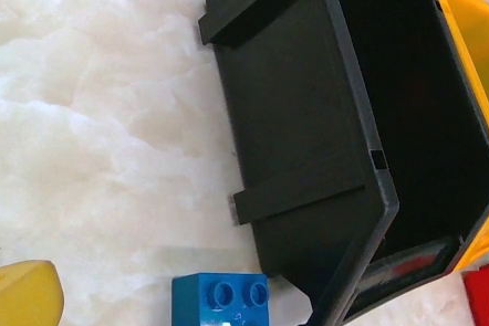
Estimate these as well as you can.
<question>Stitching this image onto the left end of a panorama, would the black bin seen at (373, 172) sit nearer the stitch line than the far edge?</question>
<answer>yes</answer>
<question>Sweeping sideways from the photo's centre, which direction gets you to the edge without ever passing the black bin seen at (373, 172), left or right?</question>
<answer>left</answer>
